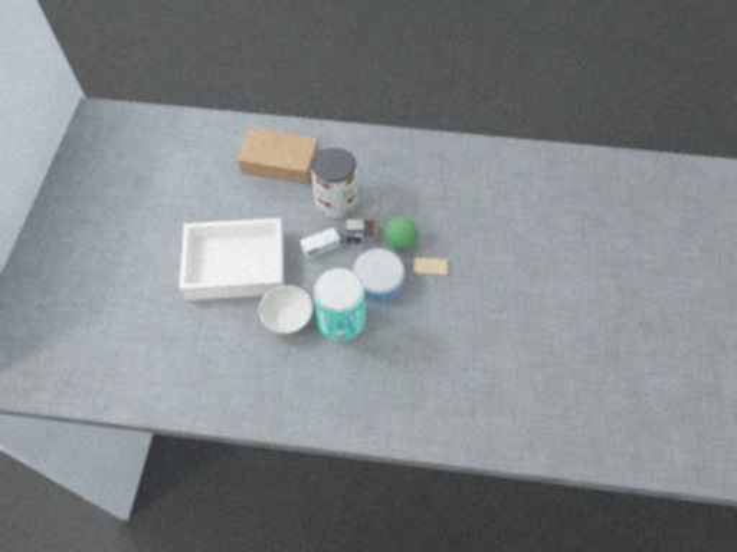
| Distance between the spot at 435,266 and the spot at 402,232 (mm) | 83 |
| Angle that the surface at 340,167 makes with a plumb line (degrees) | 90 |
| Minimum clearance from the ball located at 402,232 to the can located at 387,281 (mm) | 12 |
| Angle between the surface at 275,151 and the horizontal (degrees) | 0 |
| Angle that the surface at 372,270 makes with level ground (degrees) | 0 |
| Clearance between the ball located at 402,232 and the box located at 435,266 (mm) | 17 |
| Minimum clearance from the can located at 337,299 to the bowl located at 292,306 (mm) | 9 |
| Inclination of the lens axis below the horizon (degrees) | 60 |
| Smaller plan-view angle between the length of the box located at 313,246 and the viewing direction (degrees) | 64 |
